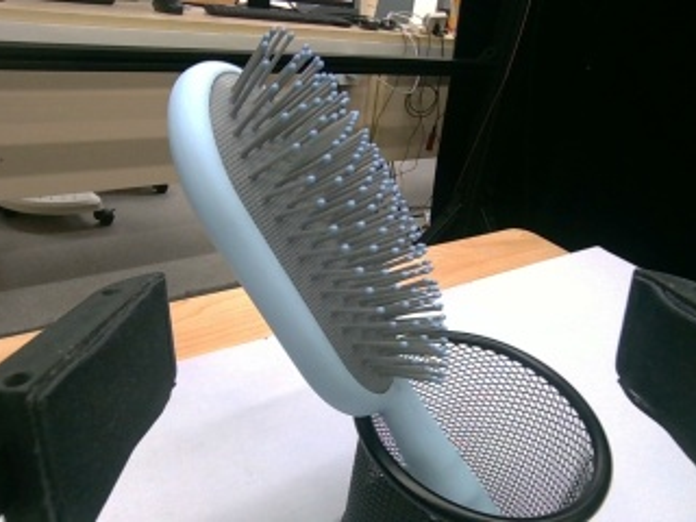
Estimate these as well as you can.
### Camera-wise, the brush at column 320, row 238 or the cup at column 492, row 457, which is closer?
the brush

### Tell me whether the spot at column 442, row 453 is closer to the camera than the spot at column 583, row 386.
yes

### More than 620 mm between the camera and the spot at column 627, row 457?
no

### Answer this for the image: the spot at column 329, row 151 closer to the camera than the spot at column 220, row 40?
yes

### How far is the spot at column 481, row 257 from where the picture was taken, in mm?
514 mm

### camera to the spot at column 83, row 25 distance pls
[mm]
1002 mm

